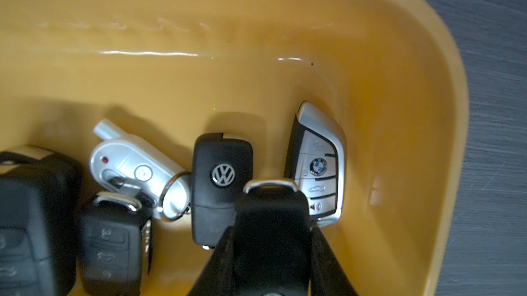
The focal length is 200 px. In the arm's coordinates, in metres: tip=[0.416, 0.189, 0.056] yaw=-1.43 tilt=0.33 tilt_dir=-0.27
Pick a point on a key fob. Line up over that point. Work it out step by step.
Key fob: at (317, 143)
Where the gripper would land: (279, 236)
Gap right in the image ≈ 0.024 m
Gap up in the image ≈ 0.035 m
Image right, in the arm's axes = (cos(yaw), sin(yaw)) = (cos(-1.43), sin(-1.43)) = (0.140, -0.990)
Image up, in the arm's axes = (-sin(yaw), cos(yaw)) = (0.990, 0.140)
Move = gap right * image right + gap up * image up = 0.024 * (0.140, -0.990) + 0.035 * (0.990, 0.140) = (0.038, -0.019) m
Target = tip + move = (0.416, 0.189) + (0.038, -0.019) = (0.454, 0.170) m
Length of the move = sqrt(0.038^2 + (-0.019)^2) = 0.042 m
Lined up already (within 0.02 m)? 0.042 >= 0.02, so no
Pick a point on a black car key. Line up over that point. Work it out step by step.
Black car key: at (114, 218)
Where the gripper would land: (279, 236)
Gap right in the image ≈ -0.080 m
Gap up in the image ≈ 0.004 m
Image right, in the arm's axes = (cos(yaw), sin(yaw)) = (cos(-1.43), sin(-1.43)) = (0.140, -0.990)
Image up, in the arm's axes = (-sin(yaw), cos(yaw)) = (0.990, 0.140)
Move = gap right * image right + gap up * image up = -0.080 * (0.140, -0.990) + 0.004 * (0.990, 0.140) = (-0.007, 0.080) m
Target = tip + move = (0.416, 0.189) + (-0.007, 0.080) = (0.409, 0.269) m
Length of the move = sqrt((-0.007)^2 + 0.080^2) = 0.080 m
Lined up already (within 0.02 m)? 0.080 >= 0.02, so no
